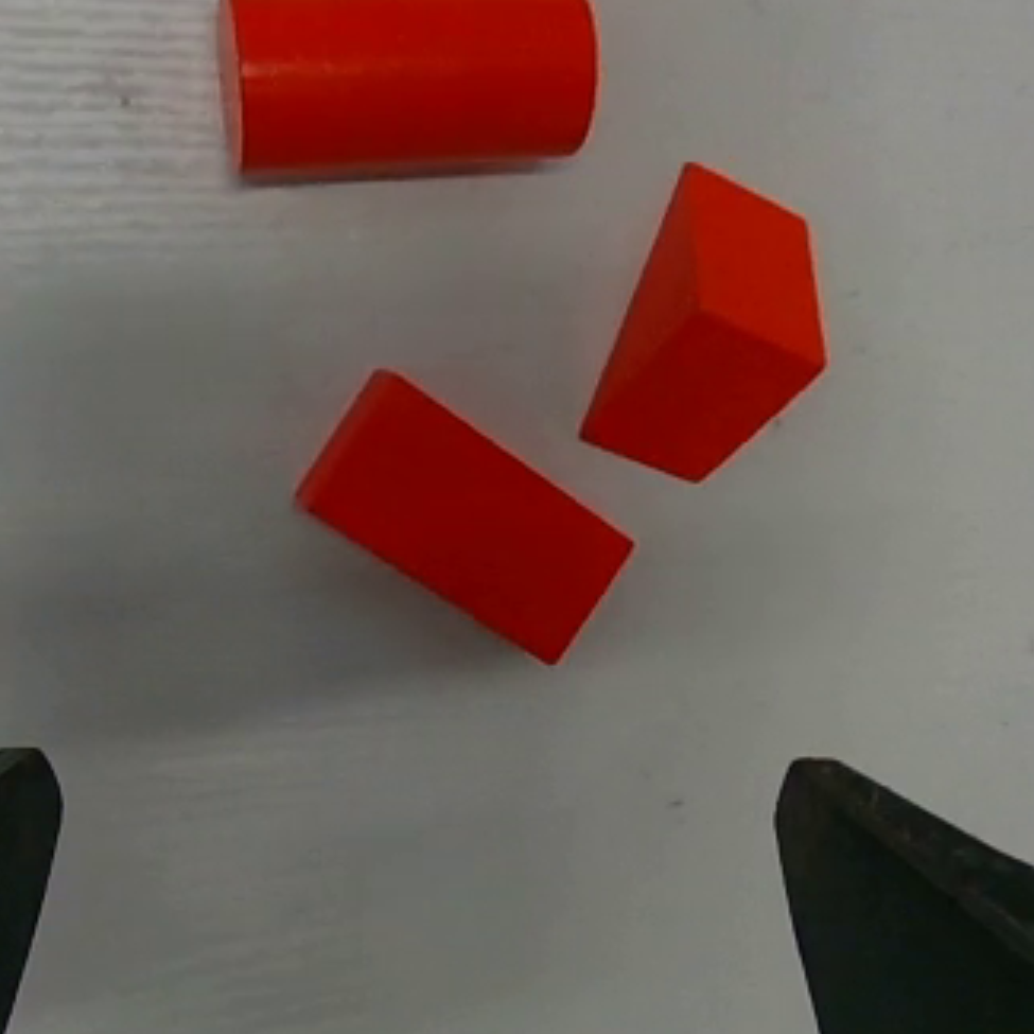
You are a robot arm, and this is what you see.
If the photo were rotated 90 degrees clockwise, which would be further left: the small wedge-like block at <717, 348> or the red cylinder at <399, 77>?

the small wedge-like block

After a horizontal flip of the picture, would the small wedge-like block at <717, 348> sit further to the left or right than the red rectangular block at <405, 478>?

left

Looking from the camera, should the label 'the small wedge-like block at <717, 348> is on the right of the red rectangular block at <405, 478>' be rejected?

no

